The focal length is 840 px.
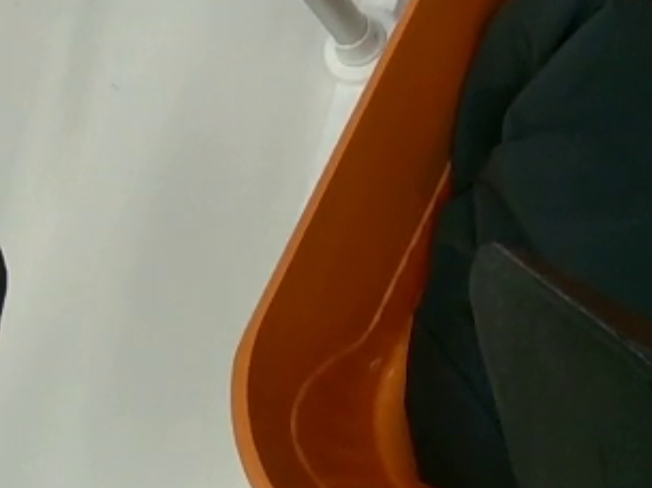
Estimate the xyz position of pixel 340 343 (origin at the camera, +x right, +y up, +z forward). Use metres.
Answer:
(0.007, -0.049, 0.432)

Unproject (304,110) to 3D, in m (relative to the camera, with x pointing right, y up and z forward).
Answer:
(-0.015, 0.094, 0.585)

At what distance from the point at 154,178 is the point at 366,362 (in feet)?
0.785

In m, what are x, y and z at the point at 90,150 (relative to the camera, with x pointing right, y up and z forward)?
(-0.186, 0.073, 0.646)

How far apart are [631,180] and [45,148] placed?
0.464m

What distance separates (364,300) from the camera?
443mm

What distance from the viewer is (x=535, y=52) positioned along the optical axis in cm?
41.0

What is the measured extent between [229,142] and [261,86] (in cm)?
4.7

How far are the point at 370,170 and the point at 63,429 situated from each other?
316 mm

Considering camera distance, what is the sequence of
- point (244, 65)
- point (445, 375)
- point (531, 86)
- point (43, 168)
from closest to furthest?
point (531, 86) < point (445, 375) < point (244, 65) < point (43, 168)

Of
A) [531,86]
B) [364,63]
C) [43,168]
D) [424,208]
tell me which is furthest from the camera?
[43,168]

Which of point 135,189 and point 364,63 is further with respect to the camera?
point 135,189

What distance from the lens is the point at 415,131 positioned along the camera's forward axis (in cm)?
42.8

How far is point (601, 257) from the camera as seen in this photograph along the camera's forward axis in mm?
367

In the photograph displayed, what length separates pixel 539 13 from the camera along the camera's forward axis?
40.6cm

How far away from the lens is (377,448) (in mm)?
469

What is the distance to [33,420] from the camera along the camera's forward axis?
0.591 meters

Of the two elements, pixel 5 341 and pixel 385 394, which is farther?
pixel 5 341

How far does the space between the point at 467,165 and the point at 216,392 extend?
222 millimetres

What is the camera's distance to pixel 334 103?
21.99 inches

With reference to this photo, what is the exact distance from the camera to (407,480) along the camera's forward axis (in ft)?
1.518

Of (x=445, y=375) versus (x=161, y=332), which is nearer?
(x=445, y=375)

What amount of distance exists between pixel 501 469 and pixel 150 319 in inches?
10.76
